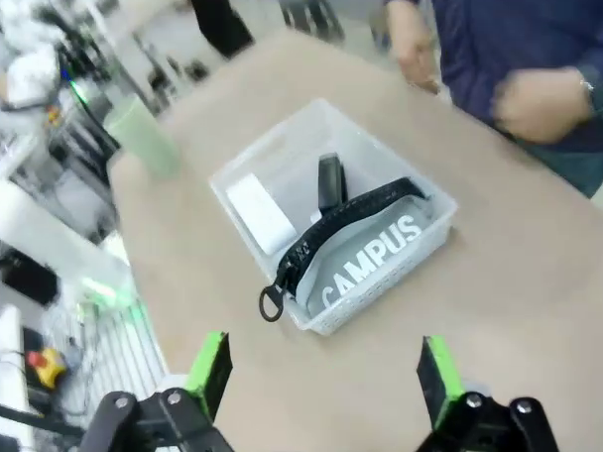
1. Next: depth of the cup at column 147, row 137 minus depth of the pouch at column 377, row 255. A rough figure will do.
250 millimeters
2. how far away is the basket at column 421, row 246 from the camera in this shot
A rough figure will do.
380 millimeters
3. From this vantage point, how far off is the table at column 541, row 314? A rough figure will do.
315 millimeters
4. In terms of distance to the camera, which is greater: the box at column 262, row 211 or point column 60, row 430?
Point column 60, row 430
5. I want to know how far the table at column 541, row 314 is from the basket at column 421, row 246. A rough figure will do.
155 millimeters
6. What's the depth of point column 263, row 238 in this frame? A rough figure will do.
440 millimeters
